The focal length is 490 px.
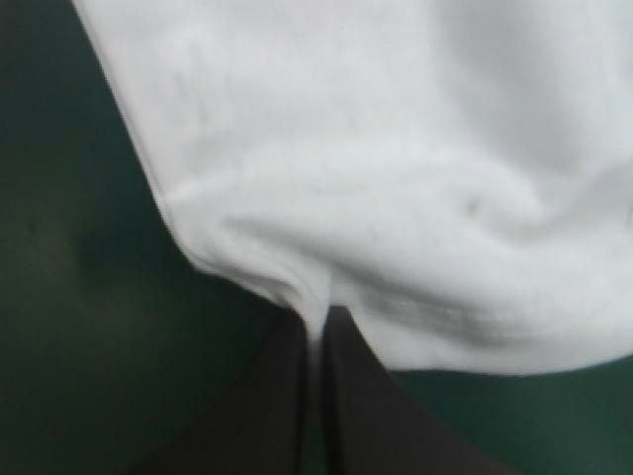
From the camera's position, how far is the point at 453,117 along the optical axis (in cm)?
12.5

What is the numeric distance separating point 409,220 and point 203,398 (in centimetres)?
7.6

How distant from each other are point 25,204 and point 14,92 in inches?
1.03

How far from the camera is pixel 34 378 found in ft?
0.43

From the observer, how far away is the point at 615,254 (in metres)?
0.13

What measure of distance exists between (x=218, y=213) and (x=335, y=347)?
0.05 meters

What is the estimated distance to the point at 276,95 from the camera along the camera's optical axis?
11.8 centimetres

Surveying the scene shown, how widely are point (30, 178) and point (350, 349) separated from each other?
0.09m

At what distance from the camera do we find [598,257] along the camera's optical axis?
0.435 ft

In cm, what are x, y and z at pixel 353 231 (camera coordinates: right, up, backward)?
(1.0, -0.4, -12.1)

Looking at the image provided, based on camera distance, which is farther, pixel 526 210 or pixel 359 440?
pixel 526 210

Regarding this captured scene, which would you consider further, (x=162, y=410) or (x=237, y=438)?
(x=162, y=410)

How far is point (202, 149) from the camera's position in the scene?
0.12 m

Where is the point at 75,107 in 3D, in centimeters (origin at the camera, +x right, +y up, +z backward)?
(-5.5, 2.4, -11.4)

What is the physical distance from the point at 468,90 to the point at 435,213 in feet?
0.10

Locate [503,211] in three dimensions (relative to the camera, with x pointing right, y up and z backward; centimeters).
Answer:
(5.0, 0.0, -12.7)

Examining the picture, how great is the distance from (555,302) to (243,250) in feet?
0.27

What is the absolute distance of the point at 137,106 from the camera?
0.377 feet

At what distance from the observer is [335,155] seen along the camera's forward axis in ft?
0.40

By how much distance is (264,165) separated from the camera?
12.0cm
